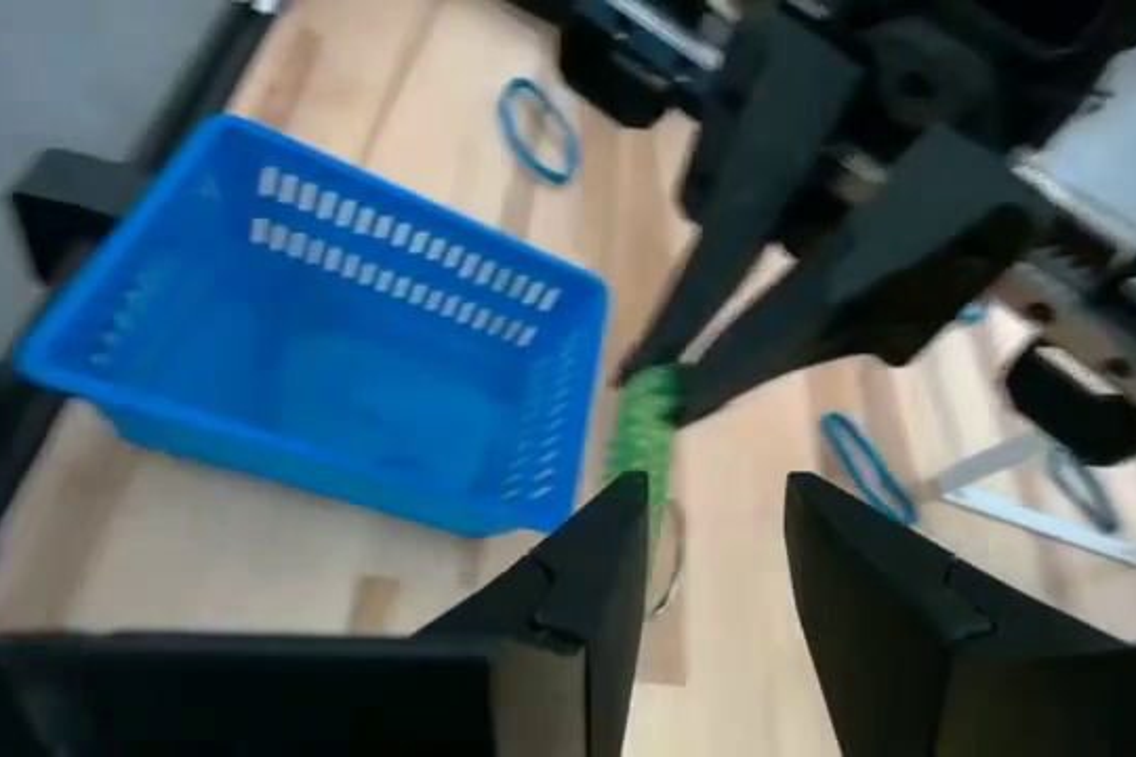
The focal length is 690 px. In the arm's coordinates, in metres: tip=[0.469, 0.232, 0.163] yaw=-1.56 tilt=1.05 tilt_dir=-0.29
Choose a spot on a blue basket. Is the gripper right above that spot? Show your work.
Blue basket: pixel (312, 335)
Where the gripper would land: (451, 690)
Offset right in the image ≈ -0.080 m
Offset up in the image ≈ 0.123 m
Image right, in the arm's axes = (cos(yaw), sin(yaw)) = (cos(-1.56), sin(-1.56)) = (0.011, -1.000)
Image up, in the arm's axes = (-sin(yaw), cos(yaw)) = (1.000, 0.011)
Move = offset right · image right + offset up · image up = -0.080 · (0.011, -1.000) + 0.123 · (1.000, 0.011) = (0.122, 0.081) m
New position = tip + move = (0.469, 0.232) + (0.122, 0.081) = (0.591, 0.313) m
Distance to move = √(0.122² + 0.081²) = 0.146 m
Lined up (within 0.02 m)? 0.146 ≥ 0.02, so no
